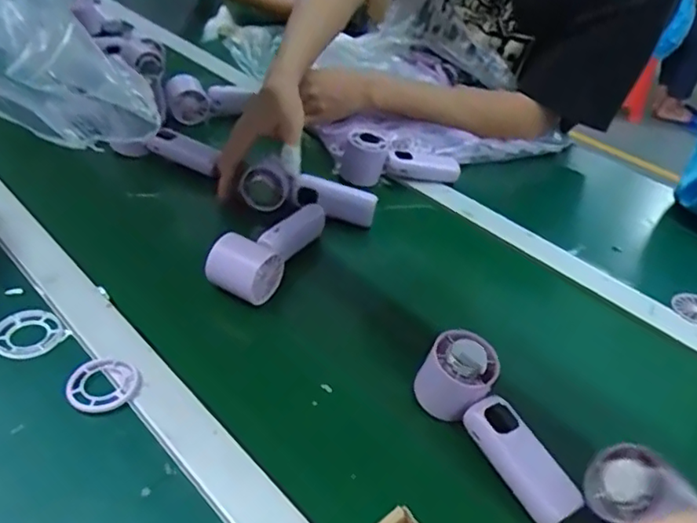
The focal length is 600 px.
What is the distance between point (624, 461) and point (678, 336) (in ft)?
0.86

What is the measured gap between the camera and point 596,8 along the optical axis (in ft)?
2.71

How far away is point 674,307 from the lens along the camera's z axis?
2.102 feet

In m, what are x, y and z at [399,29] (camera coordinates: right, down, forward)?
(0.089, -0.403, 1.040)

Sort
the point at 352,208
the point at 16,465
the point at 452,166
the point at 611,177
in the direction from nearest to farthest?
1. the point at 16,465
2. the point at 352,208
3. the point at 452,166
4. the point at 611,177

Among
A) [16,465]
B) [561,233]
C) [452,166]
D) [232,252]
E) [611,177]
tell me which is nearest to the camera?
[16,465]

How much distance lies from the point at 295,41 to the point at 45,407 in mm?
510

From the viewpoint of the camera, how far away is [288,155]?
2.281 ft

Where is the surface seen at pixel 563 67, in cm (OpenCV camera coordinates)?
(31.7, -28.6, 88.2)

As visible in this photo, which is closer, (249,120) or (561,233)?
(249,120)

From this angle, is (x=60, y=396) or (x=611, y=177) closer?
(x=60, y=396)

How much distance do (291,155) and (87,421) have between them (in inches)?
14.33

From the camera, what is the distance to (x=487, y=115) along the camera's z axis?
895 millimetres

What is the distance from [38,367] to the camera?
0.48 m

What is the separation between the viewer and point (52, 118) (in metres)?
0.36

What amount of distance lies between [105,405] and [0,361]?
0.10 meters

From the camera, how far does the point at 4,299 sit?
0.51 m

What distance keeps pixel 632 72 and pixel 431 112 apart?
29.0 cm

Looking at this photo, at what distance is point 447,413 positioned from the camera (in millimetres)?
474

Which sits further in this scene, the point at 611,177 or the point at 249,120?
the point at 611,177

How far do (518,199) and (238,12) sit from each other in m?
1.05

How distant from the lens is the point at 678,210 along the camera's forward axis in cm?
81.3

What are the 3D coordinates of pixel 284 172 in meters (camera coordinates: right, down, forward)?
(-0.074, -0.104, 0.696)
